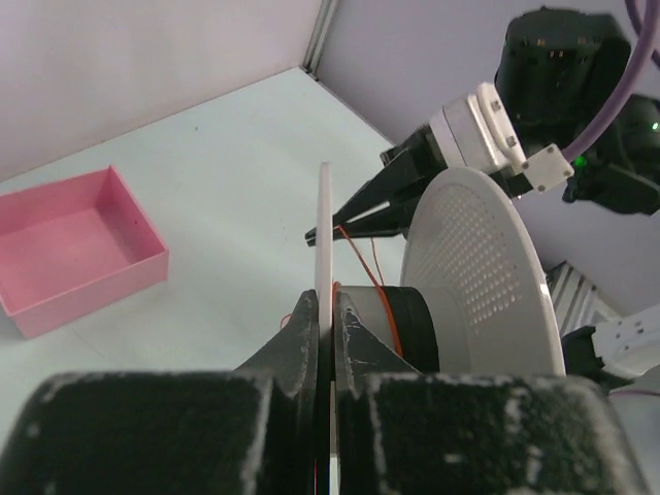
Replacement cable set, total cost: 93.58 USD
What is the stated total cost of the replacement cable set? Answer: 93.58 USD
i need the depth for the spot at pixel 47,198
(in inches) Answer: 19.5 inches.
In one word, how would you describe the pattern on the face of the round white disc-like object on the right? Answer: Dotted
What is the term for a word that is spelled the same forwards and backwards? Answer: Such a word is called a palindrome.
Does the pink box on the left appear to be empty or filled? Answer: It appears empty.
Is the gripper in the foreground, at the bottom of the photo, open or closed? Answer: The gripper in the foreground is closed.
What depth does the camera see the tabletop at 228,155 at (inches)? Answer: 27.5 inches.
